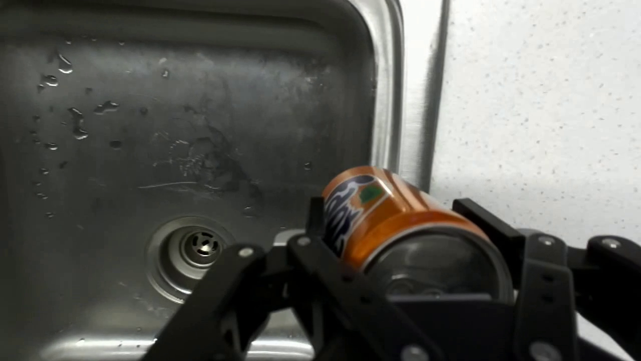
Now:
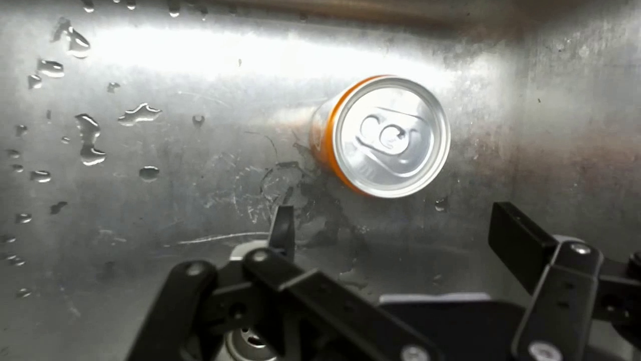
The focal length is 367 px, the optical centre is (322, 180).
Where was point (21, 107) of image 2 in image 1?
[35, 104]
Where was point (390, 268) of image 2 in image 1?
[277, 206]
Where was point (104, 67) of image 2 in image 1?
[82, 79]
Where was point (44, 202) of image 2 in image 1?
[54, 161]
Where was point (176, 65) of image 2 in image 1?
[126, 76]
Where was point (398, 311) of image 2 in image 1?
on the gripper
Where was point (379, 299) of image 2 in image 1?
[271, 225]
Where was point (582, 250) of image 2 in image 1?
on the gripper
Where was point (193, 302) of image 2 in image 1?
on the gripper
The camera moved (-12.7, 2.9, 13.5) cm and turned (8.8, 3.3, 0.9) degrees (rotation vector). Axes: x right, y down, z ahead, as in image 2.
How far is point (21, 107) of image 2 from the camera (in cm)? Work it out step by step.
Match in image 1: (35, 104)
Lens distortion: small
Corrected for the turn = (35, 104) rotated by (-8.8, -3.3, -0.9) degrees = (5, 164)
Parallax in y = 164 - 107 = 57 px
Pixels from centre = 164 - 180 = -16 px
Depth = (focal length · move down - pixels from centre · move ahead) / parallax = (367 · 2.9 - (-16) · 13.5) / 57 = (1064.3 - (-216)) / 57 = 1280.3 / 57 = 22.5 cm
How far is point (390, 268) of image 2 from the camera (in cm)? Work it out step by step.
Match in image 1: (277, 206)
Lens distortion: small
Corrected for the turn = (277, 206) rotated by (-8.8, -3.3, -0.9) degrees = (255, 265)
Parallax in x = 255 - 390 = -135 px
Pixels from centre = 255 - 322 = -67 px
Depth = (focal length · move right - pixels from centre · move ahead) / parallax = (367 · (-12.7) - (-67) · 13.5) / (-135) = (-4660.9 - (-904.5)) / (-135) = -3756.4 / (-135) = 27.8 cm
